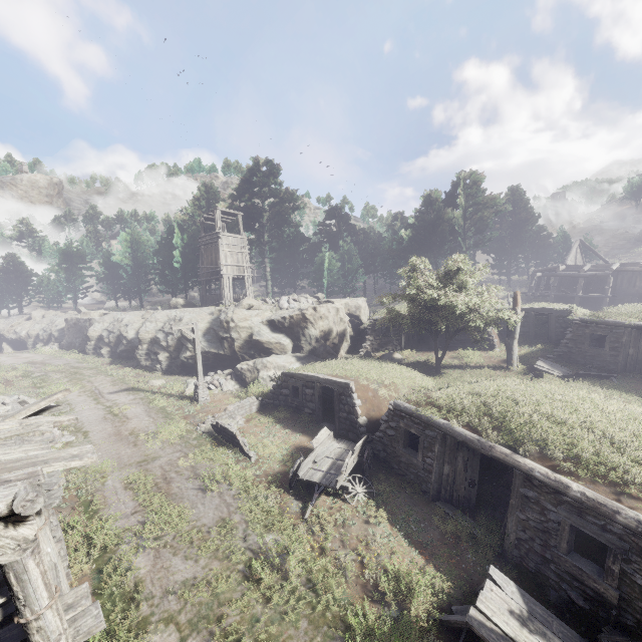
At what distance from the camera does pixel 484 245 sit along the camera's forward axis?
33625 mm

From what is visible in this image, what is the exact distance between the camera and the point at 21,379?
23766 mm

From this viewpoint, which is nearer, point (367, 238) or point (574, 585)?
point (574, 585)

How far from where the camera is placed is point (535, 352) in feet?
70.1

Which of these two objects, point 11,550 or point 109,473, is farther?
point 109,473

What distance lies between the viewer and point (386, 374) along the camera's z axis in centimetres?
1656

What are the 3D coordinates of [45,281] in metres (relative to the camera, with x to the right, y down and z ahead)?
(-58.81, -8.46, 68.56)

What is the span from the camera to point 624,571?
6.78 m

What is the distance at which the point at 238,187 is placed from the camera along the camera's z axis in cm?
3556

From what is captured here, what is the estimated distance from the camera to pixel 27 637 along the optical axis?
14.8 ft

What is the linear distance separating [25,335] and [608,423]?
56155 millimetres

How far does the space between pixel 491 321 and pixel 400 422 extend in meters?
9.81

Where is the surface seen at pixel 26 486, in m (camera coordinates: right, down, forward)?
(-4.13, 2.32, 4.51)

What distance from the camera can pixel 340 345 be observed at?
25719 millimetres

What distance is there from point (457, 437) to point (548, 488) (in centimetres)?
260

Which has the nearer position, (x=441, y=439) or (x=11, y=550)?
(x=11, y=550)

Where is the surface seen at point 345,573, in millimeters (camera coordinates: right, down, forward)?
(650, 6674, 8492)

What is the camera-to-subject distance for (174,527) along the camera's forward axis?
9773 mm

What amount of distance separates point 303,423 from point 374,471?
4.85 meters

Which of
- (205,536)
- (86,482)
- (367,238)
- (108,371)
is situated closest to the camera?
(205,536)

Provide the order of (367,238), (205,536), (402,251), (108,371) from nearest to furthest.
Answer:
1. (205,536)
2. (108,371)
3. (402,251)
4. (367,238)

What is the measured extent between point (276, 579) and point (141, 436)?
1000cm

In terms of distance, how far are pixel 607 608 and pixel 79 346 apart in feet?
140
